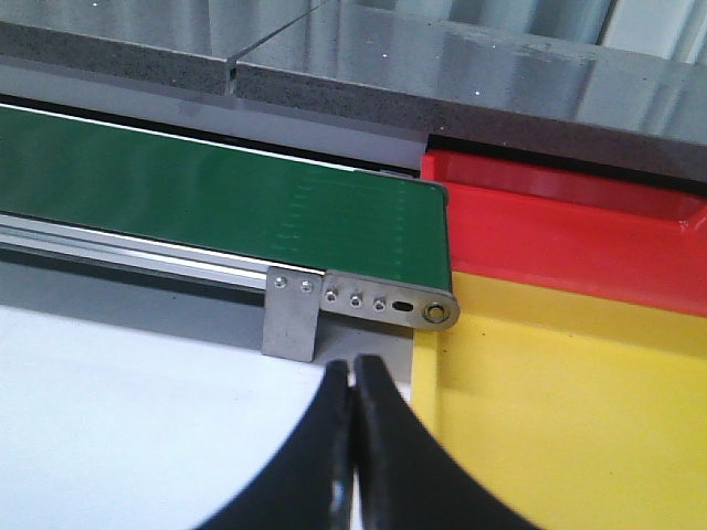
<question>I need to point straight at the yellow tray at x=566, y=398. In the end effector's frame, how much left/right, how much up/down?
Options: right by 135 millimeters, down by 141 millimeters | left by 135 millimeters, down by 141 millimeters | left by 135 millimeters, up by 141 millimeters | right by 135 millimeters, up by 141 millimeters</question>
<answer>right by 135 millimeters, down by 141 millimeters</answer>
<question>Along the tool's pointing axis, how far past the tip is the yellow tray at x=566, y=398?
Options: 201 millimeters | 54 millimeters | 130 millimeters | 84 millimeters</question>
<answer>201 millimeters</answer>
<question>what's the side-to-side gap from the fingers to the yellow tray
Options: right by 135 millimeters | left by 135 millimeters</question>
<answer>right by 135 millimeters</answer>
